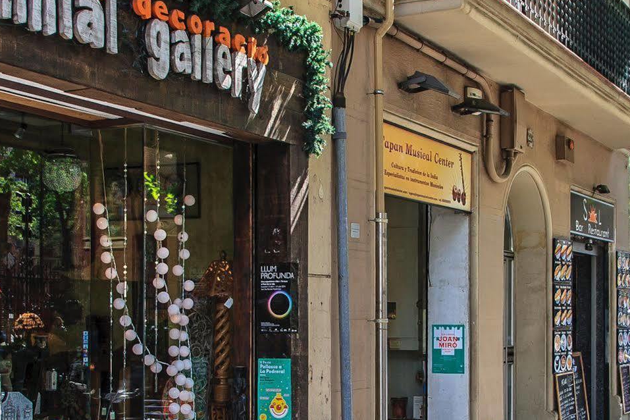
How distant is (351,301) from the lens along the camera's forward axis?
797 cm

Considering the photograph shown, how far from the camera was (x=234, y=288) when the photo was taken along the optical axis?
7.32m

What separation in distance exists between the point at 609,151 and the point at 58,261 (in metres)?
9.98

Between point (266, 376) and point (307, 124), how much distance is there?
5.90ft

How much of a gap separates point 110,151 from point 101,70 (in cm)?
136

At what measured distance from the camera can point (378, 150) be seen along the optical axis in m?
8.36

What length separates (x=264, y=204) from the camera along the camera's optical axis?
724 cm

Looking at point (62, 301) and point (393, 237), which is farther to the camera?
point (393, 237)

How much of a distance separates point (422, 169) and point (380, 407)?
2316 millimetres

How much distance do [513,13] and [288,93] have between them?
306 centimetres

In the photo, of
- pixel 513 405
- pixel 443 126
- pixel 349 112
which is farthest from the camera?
pixel 513 405

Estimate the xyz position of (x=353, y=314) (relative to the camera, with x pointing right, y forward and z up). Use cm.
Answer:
(30, 798, -81)

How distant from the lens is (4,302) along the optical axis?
7252 millimetres

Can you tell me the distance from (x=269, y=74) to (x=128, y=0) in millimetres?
1495

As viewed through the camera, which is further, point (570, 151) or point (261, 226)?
point (570, 151)

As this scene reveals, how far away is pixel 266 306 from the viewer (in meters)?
7.18

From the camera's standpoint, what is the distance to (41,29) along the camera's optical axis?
512 cm

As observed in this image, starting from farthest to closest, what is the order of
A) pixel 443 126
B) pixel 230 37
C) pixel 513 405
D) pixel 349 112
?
pixel 513 405
pixel 443 126
pixel 349 112
pixel 230 37

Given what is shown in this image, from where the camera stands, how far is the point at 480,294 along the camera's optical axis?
1045cm

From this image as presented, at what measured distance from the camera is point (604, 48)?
12.8 meters

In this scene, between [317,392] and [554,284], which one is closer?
[317,392]

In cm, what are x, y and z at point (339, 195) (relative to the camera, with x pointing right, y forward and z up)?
(19, 775, 11)

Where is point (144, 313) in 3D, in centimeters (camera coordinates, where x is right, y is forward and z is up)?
(-113, 690, -69)
